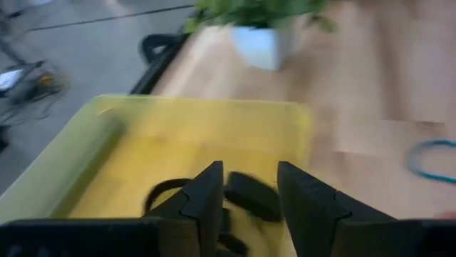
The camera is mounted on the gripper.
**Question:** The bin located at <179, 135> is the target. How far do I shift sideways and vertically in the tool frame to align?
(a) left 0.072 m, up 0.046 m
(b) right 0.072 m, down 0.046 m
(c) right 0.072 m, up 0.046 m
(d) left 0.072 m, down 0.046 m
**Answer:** d

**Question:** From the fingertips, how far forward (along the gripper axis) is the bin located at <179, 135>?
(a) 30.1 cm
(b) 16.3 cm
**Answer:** b

